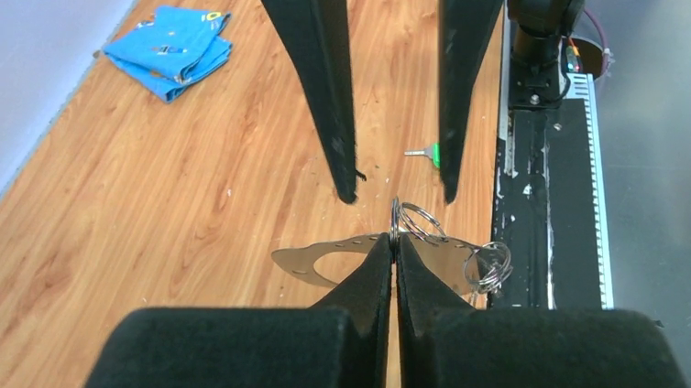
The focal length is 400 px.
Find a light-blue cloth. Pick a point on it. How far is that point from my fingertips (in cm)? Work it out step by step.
Where the fingertips would meet: pixel (393, 238), depth ≈ 14.9 cm
Light-blue cloth: pixel (170, 51), depth ≈ 66.2 cm
Ahead = object depth - fingertip depth = 66.2 - 14.9 = 51.3 cm
Right of the fingertips ≈ -37.9 cm
Down from the fingertips ≈ -25.0 cm
Distance = sqrt(ahead^2 + right^2 + down^2) = sqrt(51.3^2 + (-37.9)^2 + (-25.0)^2) = 68.5 cm
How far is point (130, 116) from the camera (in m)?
0.63
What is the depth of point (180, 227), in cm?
52.5
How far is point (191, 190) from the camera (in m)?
0.55
